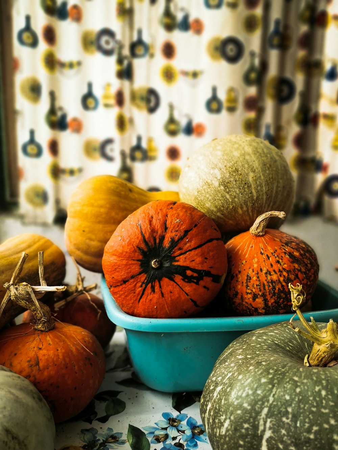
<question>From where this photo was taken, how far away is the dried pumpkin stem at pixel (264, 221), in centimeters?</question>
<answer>about 89.3 cm</answer>
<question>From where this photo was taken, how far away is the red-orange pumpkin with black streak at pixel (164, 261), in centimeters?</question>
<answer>about 83.4 cm</answer>
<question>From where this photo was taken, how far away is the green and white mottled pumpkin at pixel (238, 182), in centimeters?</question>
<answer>about 96.3 cm</answer>
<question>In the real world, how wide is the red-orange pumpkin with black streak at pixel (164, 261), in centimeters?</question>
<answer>about 17.8 cm</answer>
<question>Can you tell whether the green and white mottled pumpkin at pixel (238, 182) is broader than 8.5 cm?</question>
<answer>yes</answer>
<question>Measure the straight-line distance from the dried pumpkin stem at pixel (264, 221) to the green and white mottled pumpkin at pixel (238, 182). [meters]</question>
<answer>about 0.102 m</answer>
